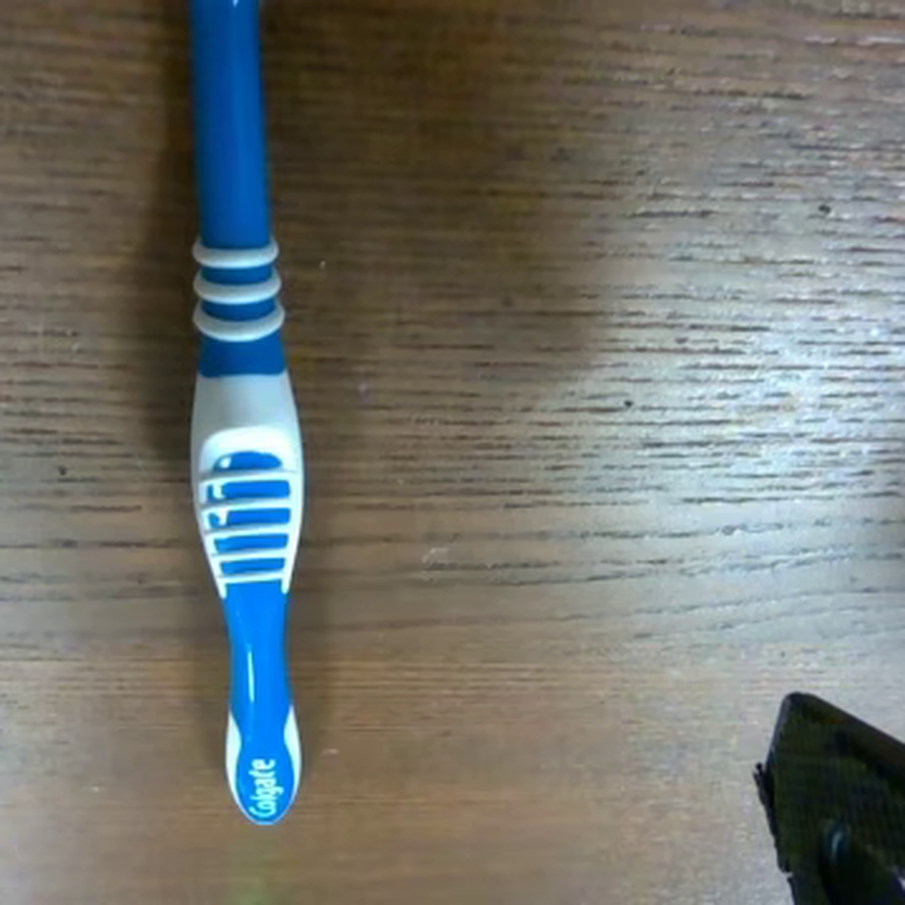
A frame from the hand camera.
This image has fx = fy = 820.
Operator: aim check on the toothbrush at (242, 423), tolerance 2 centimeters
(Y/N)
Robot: N
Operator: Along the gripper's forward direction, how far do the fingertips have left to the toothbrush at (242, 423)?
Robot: 0.009 meters along the approach axis.
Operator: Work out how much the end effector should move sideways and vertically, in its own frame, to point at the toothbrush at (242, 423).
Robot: You'd move 0.014 meters to the left and 0.037 meters up.
